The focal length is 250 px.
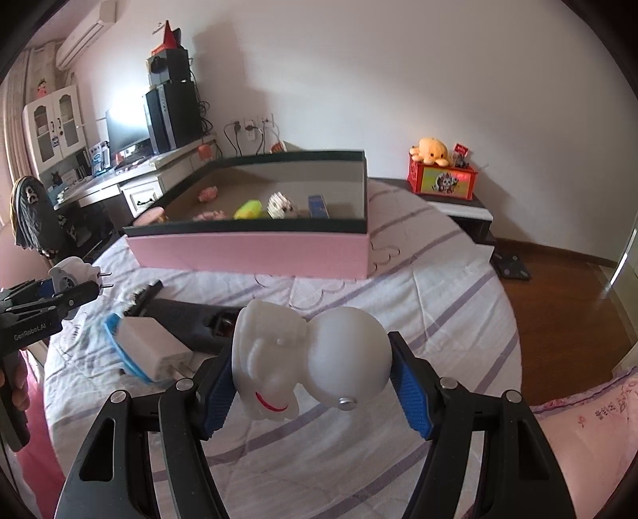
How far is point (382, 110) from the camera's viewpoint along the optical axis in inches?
39.87

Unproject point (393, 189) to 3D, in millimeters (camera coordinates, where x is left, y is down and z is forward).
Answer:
(-125, -132, 356)

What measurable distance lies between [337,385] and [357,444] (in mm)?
60

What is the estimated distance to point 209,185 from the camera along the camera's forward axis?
394mm

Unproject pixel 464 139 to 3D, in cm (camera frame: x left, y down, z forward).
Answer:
(-81.1, -72.4, 99.6)

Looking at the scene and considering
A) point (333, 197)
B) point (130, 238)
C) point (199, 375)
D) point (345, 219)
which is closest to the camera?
point (199, 375)

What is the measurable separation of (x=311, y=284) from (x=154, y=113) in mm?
1269

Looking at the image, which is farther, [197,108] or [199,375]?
[197,108]

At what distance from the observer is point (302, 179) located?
15.56 inches

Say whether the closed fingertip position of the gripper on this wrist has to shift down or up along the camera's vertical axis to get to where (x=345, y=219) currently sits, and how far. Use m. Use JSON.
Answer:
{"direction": "up", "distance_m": 0.078}

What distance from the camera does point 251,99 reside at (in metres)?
1.059

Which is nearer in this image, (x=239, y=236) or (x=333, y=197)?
(x=239, y=236)

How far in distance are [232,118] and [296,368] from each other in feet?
4.813

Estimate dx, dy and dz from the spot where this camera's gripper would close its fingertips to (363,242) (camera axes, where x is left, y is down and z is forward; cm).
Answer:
(-3.7, -6.1, 6.0)

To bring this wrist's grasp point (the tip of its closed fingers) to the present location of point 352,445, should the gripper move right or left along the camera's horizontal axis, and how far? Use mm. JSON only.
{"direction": "right", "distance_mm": 20}

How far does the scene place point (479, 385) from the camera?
0.408 feet

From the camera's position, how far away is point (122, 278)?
0.800ft

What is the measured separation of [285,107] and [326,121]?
234mm

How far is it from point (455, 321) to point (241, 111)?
4.679 ft

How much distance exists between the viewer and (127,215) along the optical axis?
1.742 m

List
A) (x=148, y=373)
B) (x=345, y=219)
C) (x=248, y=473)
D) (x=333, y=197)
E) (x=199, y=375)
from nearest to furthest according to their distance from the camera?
(x=199, y=375)
(x=248, y=473)
(x=148, y=373)
(x=345, y=219)
(x=333, y=197)

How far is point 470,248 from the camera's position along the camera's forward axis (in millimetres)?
236

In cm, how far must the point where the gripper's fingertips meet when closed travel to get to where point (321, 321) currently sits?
3.5

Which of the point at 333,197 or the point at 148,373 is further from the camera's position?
the point at 333,197

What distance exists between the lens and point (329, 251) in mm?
200

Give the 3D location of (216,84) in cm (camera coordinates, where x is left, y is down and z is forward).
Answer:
(54.8, -106.5, 99.7)

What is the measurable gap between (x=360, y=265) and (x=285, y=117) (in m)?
1.242
